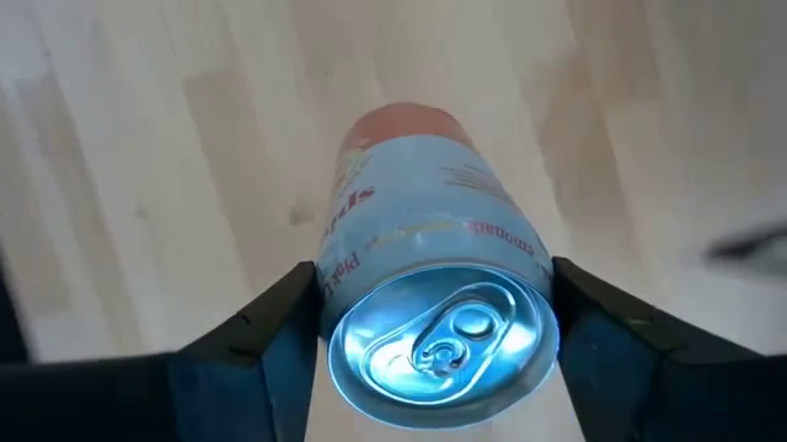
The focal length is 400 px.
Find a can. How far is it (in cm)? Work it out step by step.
Position in the image: (438, 327)
Endpoints: (320, 276), (546, 252)
Apparent span = sqrt((546 - 320)**2 + (276 - 252)**2) = 227 px
Physical span ~ 5.5 cm
Depth = focal length * physical span / apparent span = 400 * 5.5 / 227 = 9.7 cm
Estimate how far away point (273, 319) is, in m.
0.072
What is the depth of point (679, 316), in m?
0.279
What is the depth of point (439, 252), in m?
0.086
